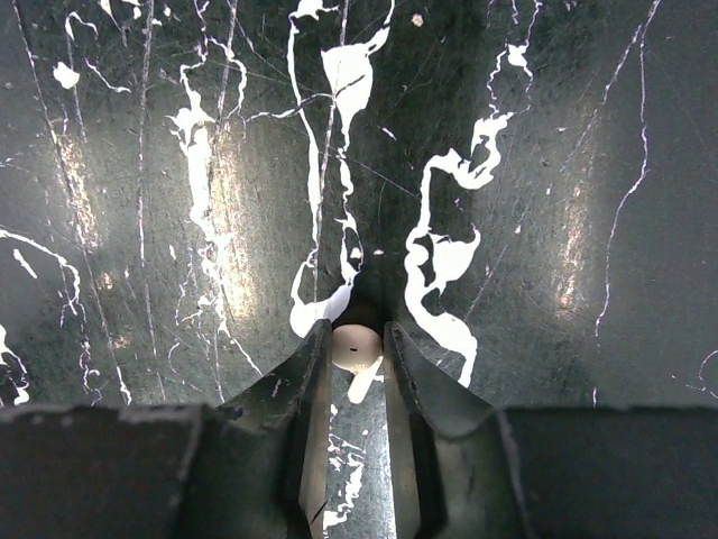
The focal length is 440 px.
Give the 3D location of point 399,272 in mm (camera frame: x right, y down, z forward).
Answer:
(12, -1, 143)

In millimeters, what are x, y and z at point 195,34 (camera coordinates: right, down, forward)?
(-45, -65, 118)

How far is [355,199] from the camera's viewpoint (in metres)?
0.134

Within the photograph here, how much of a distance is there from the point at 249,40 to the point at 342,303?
0.271 feet

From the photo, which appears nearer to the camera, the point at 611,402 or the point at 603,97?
the point at 603,97

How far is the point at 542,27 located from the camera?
115mm

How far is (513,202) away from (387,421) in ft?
0.304

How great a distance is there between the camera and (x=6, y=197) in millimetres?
138

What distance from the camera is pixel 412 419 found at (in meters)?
0.078

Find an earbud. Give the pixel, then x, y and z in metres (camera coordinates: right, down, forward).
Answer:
(357, 348), at (-0.002, 0.025, 0.147)

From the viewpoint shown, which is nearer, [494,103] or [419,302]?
[494,103]

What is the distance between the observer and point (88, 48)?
12.0 cm

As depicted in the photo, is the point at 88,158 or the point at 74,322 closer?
the point at 88,158

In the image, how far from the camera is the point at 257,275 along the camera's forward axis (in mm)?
146

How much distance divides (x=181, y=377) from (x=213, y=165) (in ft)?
0.267

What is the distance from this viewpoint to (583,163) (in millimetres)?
128

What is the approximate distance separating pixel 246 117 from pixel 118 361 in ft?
0.335

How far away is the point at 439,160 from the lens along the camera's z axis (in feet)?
0.423

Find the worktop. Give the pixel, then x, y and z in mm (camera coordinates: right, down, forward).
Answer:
(168, 225), at (-62, -16, 140)
